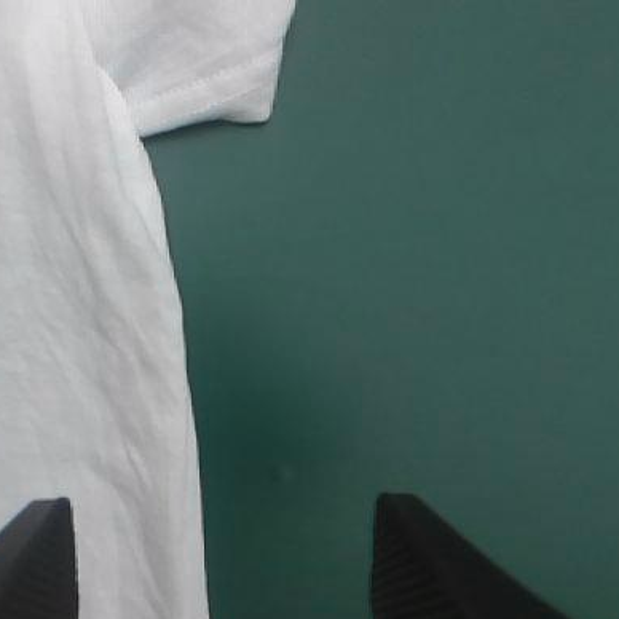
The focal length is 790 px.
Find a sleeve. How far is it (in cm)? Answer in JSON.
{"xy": [189, 63], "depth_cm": 22.5}
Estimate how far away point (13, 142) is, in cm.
22.2
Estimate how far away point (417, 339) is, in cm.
23.3
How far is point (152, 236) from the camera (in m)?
0.23
